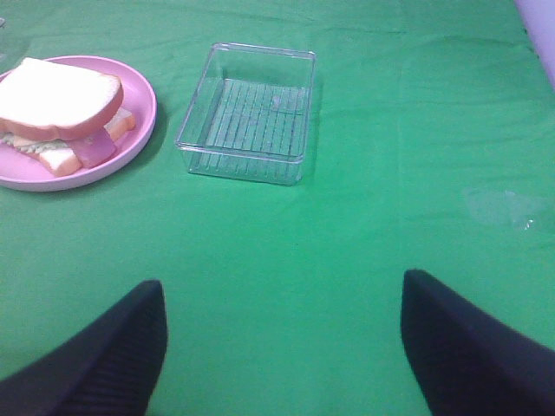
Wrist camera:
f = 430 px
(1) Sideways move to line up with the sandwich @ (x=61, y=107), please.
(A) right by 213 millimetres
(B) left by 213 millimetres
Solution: B
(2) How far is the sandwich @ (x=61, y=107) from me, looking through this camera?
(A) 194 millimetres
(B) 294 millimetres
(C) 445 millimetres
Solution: C
